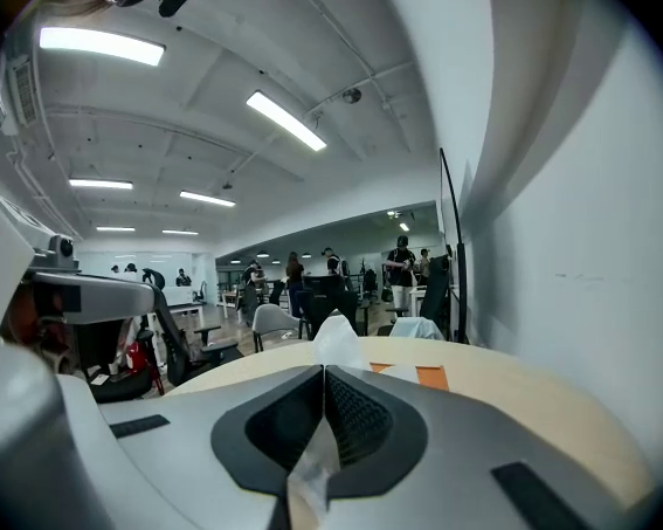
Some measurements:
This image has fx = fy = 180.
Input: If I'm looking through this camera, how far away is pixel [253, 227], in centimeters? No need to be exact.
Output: 499 cm.
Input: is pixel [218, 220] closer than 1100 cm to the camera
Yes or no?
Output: Yes.
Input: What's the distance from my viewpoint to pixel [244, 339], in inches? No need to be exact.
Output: 116 in.
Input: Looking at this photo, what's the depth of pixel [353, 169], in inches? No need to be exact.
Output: 130 in.
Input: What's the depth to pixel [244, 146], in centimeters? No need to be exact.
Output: 265 cm.
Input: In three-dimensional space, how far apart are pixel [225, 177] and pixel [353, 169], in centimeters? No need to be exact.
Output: 300 cm.
